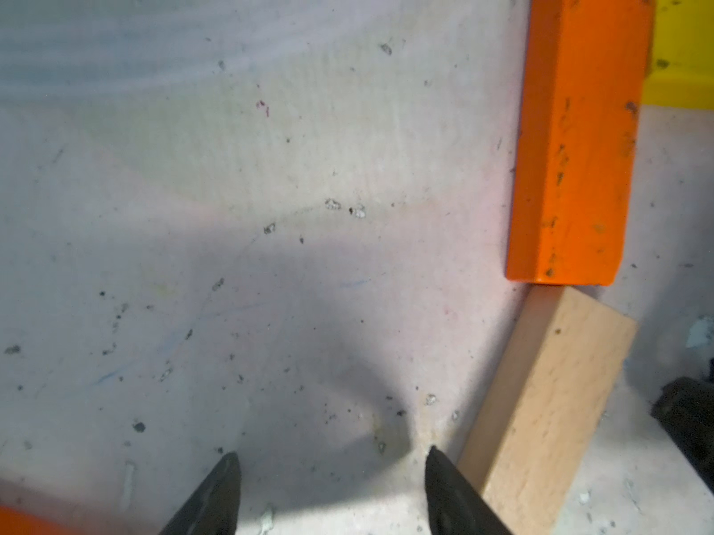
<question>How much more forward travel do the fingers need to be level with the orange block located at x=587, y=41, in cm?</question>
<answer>4.2 cm</answer>
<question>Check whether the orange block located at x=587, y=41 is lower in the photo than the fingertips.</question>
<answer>No</answer>
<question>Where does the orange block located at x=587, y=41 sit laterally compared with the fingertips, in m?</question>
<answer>Right by 0.071 m</answer>
